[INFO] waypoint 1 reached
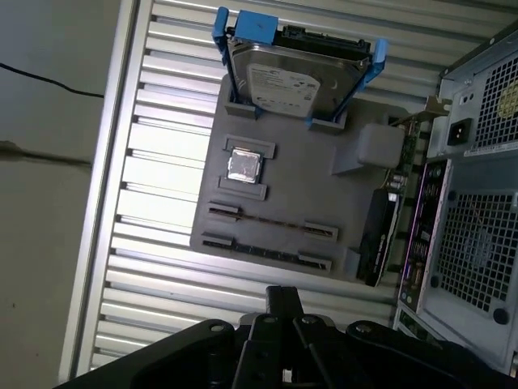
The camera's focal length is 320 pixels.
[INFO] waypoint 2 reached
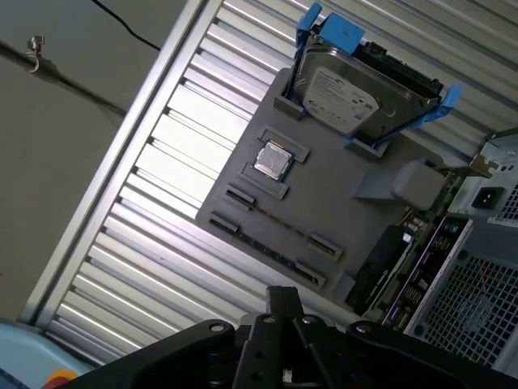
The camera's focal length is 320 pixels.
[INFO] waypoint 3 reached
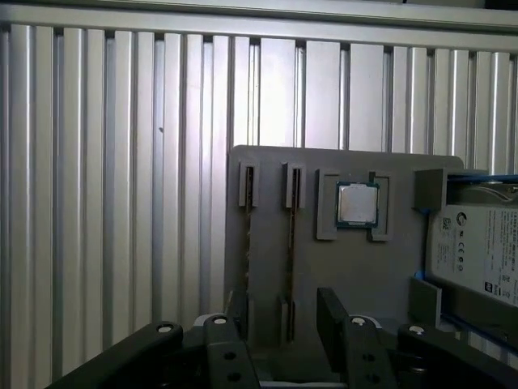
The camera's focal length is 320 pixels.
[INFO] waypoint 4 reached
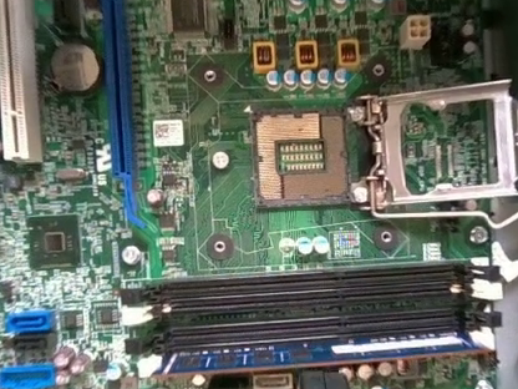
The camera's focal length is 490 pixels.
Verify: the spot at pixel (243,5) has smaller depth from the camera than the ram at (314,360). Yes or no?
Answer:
No
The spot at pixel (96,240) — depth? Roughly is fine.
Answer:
22 centimeters from the camera.
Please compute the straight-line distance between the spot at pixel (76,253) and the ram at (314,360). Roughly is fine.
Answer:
Somewhere around 11 centimeters.
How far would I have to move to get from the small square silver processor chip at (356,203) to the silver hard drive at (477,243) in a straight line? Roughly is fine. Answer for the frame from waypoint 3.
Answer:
About 9 centimeters apart.
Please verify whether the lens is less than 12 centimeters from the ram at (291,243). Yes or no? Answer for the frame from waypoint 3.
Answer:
No
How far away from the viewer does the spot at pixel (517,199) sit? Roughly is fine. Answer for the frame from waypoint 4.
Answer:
It's about 20 centimeters away.
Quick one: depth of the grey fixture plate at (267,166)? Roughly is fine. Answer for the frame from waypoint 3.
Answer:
It's roughly 26 centimeters from the lens.
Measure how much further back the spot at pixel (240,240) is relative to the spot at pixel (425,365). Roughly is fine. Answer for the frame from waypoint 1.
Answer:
Close to 28 centimeters.
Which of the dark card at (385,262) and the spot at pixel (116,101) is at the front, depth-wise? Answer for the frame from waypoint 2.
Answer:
The nearer one is the dark card at (385,262).
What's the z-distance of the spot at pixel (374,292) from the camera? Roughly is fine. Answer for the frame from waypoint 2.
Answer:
29 centimeters from the camera.
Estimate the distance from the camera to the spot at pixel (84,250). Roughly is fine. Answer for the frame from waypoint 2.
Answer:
I'd estimate 38 centimeters.
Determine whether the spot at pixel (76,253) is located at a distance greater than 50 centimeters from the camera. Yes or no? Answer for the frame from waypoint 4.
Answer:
No
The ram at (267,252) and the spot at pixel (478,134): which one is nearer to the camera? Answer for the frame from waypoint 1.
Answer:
That's the spot at pixel (478,134).
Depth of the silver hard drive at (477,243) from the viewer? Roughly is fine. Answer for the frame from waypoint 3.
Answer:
22 centimeters.
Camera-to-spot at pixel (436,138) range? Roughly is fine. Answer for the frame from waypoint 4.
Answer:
22 centimeters.
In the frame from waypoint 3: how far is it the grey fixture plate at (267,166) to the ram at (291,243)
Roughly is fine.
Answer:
Somewhere around 7 centimeters.
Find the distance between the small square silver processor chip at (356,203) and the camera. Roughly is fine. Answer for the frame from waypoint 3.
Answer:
Somewhere near 26 centimeters.
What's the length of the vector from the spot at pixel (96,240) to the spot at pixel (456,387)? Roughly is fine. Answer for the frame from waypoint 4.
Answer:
Approximately 18 centimeters.
